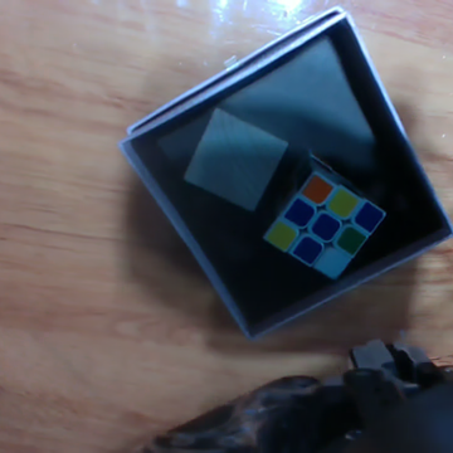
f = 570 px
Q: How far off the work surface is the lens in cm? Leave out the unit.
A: 39.9
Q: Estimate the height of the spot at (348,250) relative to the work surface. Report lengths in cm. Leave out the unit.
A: 6.7
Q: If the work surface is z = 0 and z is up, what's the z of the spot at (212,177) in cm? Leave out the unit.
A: 5.8
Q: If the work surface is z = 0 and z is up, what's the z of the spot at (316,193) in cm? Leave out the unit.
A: 6.7
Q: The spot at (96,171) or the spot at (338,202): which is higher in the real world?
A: spot at (338,202)
